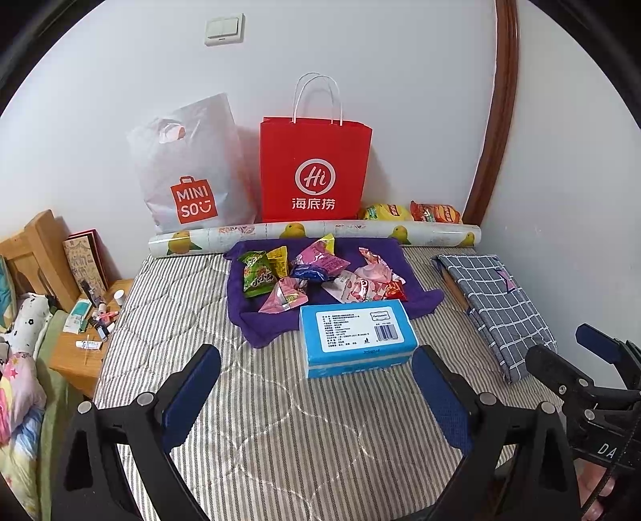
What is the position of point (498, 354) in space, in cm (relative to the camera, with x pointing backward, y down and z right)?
(-34.1, 13.9, 33.2)

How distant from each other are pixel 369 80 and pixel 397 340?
58.2 centimetres

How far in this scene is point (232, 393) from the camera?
29.4 cm

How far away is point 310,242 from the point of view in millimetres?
522

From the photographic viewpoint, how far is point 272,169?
46.1cm

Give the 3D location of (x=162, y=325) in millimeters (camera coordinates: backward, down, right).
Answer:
(-361, 81, -268)

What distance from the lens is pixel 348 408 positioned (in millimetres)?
294

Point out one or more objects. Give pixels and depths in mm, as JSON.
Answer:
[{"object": "purple cloth", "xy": [257, 321], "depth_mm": 350}, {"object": "red paper bag", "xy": [315, 168], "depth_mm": 473}, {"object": "blue tissue box", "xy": [357, 337], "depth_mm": 314}, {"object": "striped mattress", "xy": [168, 305], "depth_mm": 396}, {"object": "white plastic bag", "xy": [188, 168], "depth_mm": 393}]

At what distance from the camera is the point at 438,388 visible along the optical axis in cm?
8.0

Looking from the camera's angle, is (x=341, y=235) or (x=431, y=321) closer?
(x=431, y=321)

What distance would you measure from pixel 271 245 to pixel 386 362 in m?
0.323

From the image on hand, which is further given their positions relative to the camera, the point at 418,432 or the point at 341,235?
the point at 341,235

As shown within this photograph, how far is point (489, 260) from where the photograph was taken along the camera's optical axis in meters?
0.538

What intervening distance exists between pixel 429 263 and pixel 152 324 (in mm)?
615

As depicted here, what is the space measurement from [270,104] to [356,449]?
668 mm

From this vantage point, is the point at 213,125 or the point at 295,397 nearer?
the point at 295,397

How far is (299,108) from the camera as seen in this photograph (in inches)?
18.85

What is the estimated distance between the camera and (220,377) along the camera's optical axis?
0.311m
